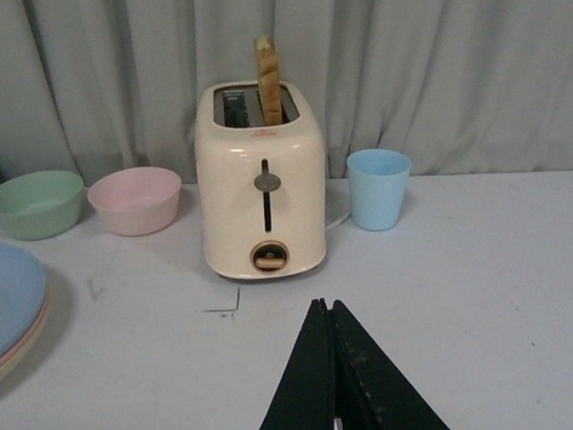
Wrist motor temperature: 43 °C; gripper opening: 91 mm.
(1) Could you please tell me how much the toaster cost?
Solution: Sorry, I can't tell from the photo.
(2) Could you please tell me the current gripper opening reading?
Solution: The gripper opening reading is 91 mm.
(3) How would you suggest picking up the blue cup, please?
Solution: Grip its sides gently, keeping it upright.
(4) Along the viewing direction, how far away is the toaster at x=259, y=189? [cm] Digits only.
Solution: 43.0
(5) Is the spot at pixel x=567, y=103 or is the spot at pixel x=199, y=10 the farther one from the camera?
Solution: spot at pixel x=567, y=103
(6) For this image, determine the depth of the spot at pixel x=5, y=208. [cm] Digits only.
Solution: 60.8
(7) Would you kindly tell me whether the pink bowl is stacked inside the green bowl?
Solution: No, it isn't.
